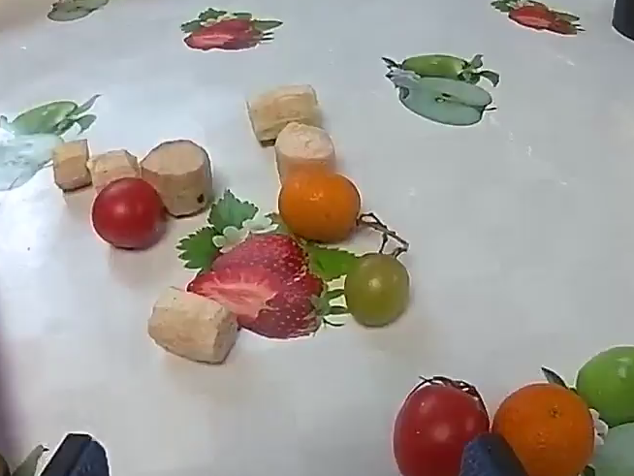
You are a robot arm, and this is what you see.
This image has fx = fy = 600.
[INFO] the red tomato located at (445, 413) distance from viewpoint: 17.8 cm
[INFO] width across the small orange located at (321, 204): 3.6 cm
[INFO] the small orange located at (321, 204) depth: 25.5 cm
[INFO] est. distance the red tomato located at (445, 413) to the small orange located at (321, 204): 11.3 cm
